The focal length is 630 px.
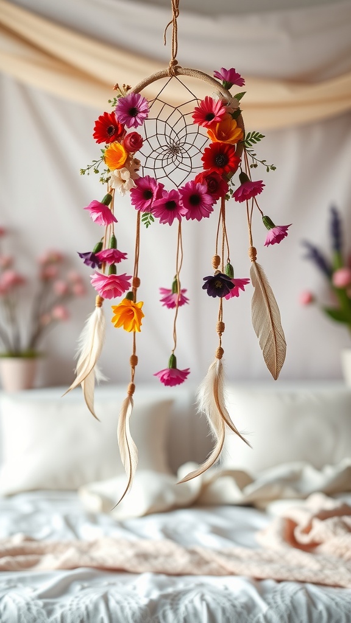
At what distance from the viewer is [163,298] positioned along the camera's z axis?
125 centimetres

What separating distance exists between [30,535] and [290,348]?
1.45 metres

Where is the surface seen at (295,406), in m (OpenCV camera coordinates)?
(0.46, 0.36, 2.42)

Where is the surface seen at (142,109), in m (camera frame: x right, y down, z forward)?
(-0.05, -0.33, 1.03)

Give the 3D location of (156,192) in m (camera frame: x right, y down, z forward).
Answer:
(-0.03, -0.19, 1.02)

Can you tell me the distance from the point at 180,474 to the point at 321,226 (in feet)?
4.20

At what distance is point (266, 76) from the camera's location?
8.72 ft

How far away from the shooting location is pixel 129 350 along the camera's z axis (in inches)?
110

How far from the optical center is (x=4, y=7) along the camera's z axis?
2.50 meters

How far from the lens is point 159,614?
1.40 meters

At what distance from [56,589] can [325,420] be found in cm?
128

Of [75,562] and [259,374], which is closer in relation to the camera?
[75,562]

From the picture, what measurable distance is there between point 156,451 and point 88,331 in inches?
53.2

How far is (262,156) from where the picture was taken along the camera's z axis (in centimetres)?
280

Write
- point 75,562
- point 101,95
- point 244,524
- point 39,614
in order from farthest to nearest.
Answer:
point 101,95
point 244,524
point 75,562
point 39,614

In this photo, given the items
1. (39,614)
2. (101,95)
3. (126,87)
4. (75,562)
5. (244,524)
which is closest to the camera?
(126,87)

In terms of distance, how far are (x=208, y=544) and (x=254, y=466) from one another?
0.60 meters

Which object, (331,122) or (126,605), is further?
(331,122)

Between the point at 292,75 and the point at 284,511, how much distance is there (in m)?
1.77

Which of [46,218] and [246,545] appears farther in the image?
[46,218]

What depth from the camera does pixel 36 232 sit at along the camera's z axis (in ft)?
9.14

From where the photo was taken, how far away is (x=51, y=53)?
2553 mm

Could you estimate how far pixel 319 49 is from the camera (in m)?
2.65
